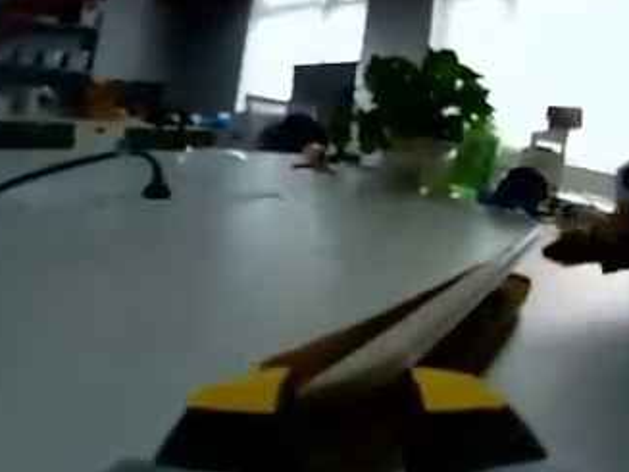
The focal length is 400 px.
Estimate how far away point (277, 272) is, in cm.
31.3
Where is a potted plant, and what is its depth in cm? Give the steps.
Position in the image: (424, 103)
Edge pixels: (365, 152), (459, 61)
Span in the image = √((459 - 365)² + (152 - 61)²) = 131 px
Physical span ≈ 33.4 cm
Distance from the camera = focal length · physical span / span in the image = 400 · 33.4 / 131 = 102.0 cm
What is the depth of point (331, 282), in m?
0.311
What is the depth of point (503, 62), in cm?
243.4
